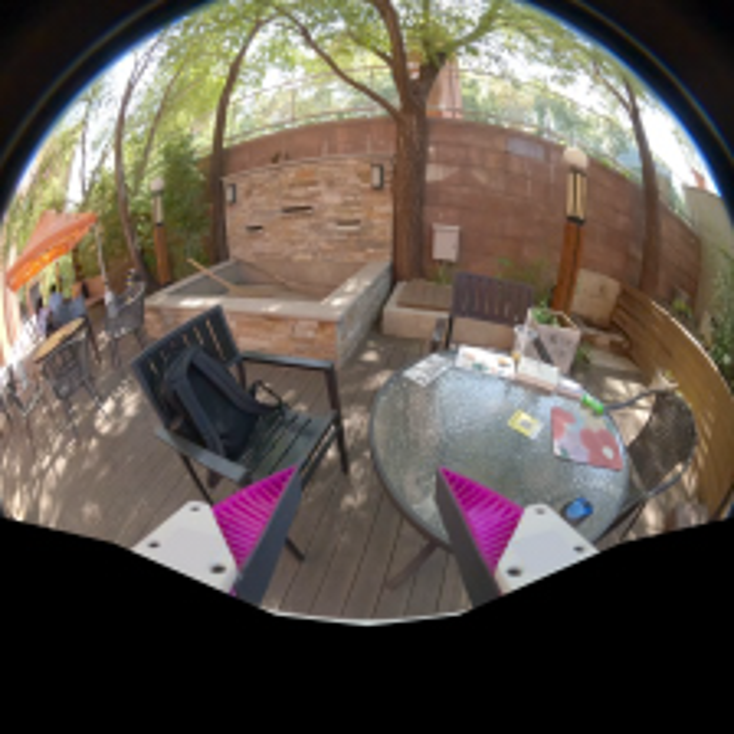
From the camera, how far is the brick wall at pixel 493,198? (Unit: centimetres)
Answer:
Approximately 283.3 cm.
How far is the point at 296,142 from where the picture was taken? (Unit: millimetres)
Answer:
Approximately 2969 mm.
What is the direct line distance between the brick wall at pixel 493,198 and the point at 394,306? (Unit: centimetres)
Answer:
Approximately 199.7 cm.
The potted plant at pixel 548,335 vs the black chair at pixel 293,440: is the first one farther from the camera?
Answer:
Yes.
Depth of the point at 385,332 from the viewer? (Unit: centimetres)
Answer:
Approximately 271.0 cm.
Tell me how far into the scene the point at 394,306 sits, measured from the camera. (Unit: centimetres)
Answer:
Approximately 263.1 cm.
